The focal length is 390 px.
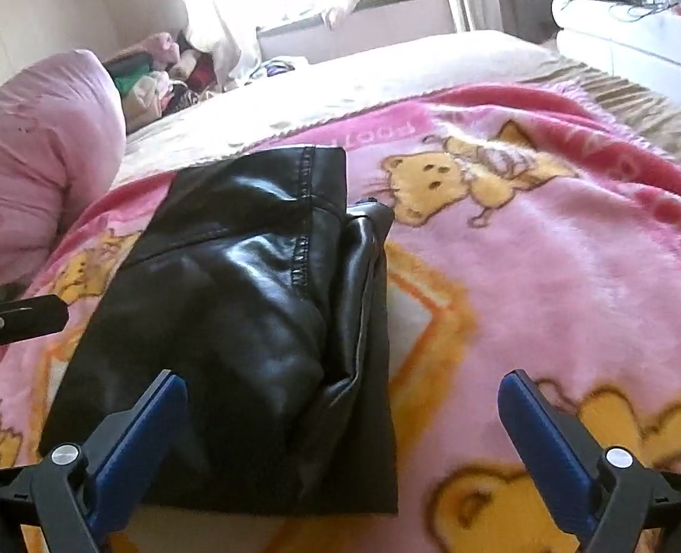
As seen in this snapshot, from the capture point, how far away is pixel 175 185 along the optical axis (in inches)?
13.33

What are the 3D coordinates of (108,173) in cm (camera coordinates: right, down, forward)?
(-59.1, -26.2, 83.4)

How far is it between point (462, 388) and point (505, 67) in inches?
32.25

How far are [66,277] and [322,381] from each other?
59.3 cm

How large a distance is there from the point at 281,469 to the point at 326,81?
3.899 feet

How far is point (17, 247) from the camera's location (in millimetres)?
609

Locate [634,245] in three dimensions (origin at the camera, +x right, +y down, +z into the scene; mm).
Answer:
(228, -23, 235)

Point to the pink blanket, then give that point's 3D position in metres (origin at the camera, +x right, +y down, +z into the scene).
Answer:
[591,260], at (0.184, -0.011, 0.241)

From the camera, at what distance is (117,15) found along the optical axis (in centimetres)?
214.3

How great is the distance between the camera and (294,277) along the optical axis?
195mm

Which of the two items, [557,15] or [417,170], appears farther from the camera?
[557,15]

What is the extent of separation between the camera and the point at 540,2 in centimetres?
175.8

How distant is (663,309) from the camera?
18.8cm

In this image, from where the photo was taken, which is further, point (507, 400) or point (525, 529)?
point (525, 529)

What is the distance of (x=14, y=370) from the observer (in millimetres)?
376

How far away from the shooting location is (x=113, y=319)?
21.4 cm

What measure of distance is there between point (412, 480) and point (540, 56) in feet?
3.30

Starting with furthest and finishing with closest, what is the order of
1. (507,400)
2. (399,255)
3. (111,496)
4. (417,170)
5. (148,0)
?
1. (148,0)
2. (417,170)
3. (399,255)
4. (507,400)
5. (111,496)
